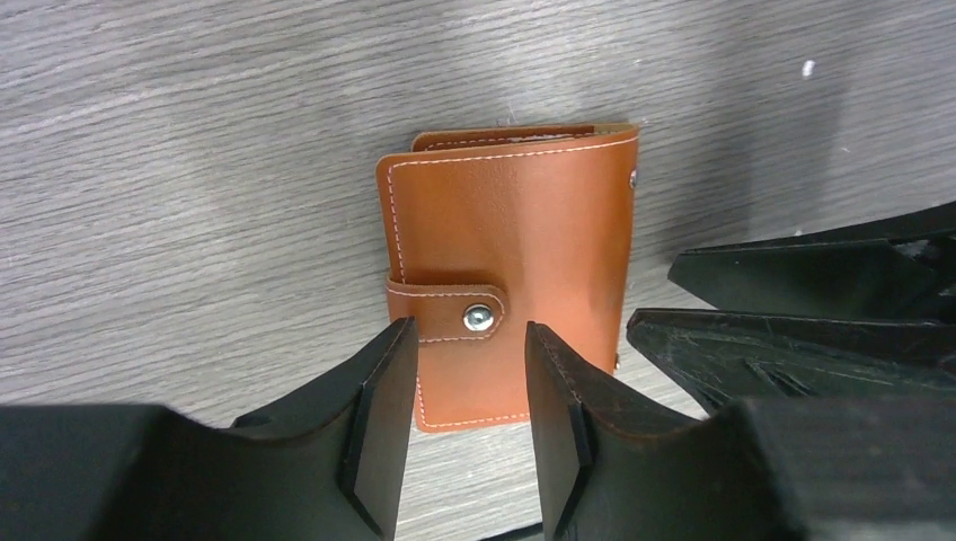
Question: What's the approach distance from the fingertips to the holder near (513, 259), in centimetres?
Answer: 1.7

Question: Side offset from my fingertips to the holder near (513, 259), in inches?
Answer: 0.6 to the right

